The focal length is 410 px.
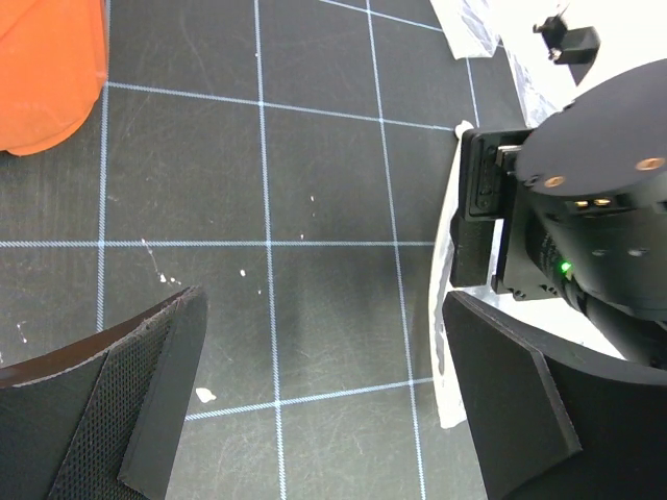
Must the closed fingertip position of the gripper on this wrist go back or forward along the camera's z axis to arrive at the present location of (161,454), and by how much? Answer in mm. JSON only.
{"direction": "back", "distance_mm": 40}

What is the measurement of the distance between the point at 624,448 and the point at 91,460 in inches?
3.63

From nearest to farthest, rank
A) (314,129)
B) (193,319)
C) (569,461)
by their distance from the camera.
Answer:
1. (569,461)
2. (193,319)
3. (314,129)

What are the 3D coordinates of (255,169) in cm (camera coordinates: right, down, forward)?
(-5.7, -6.0, 29.4)

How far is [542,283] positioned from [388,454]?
161mm

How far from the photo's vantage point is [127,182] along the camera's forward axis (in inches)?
10.18

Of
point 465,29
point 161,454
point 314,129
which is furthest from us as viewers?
point 465,29

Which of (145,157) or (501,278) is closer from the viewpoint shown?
(501,278)

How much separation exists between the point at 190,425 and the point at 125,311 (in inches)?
3.10

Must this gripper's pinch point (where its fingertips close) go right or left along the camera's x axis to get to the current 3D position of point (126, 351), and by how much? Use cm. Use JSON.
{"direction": "left", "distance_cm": 4.3}

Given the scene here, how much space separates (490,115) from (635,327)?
0.310 m

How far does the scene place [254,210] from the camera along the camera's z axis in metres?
0.288

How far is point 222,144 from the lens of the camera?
0.288m

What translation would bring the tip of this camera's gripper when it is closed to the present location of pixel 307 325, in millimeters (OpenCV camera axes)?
(-15, 33, 137)

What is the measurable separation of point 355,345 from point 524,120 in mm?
301

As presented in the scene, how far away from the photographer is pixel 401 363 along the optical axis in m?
0.310

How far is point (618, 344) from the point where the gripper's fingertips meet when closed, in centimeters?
11.2

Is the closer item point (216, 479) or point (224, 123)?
point (216, 479)

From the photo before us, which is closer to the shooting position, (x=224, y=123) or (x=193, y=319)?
(x=193, y=319)

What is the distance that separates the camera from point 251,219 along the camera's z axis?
28.6 centimetres

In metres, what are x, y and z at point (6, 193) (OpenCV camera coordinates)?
(-0.188, -0.034, 0.232)

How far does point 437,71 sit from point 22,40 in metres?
0.332

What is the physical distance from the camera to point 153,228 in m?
0.259

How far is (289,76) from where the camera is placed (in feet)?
1.054

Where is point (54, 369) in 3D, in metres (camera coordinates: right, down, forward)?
(-0.053, 0.022, 0.077)

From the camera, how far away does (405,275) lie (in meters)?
0.326

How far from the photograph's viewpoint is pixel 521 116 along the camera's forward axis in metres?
0.422
